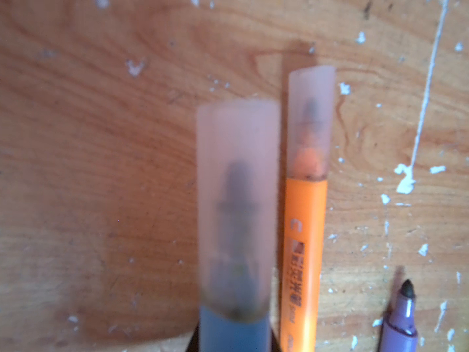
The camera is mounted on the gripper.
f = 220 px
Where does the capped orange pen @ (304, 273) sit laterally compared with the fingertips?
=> Roughly 1.2 in to the right for the capped orange pen @ (304, 273).
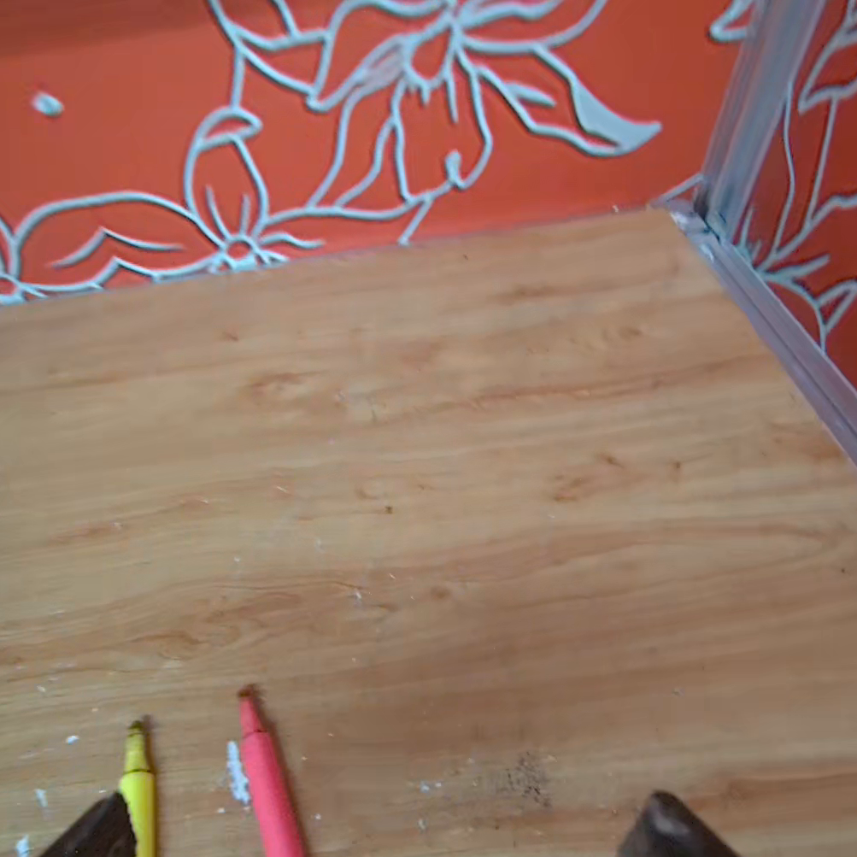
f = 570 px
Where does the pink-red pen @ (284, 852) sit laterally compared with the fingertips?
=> Roughly 1.6 in to the left for the pink-red pen @ (284, 852).
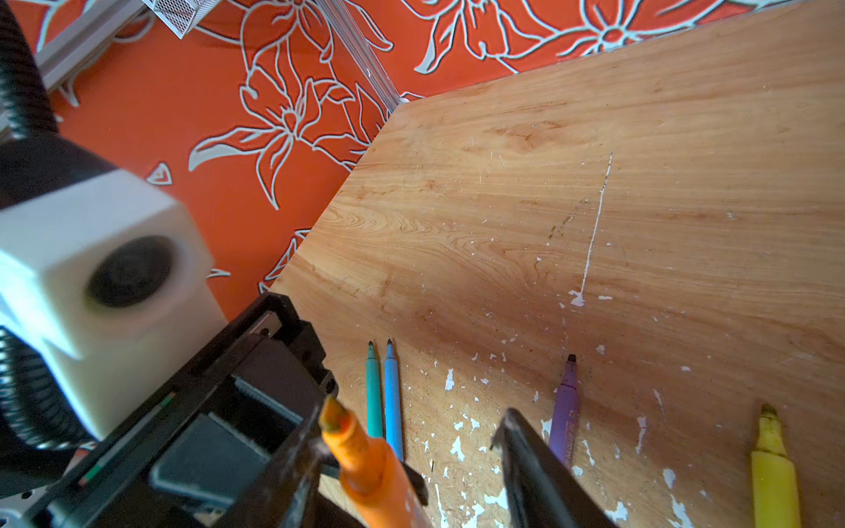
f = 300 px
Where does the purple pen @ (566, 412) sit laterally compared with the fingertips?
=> Roughly 4.5 in to the right for the purple pen @ (566, 412).
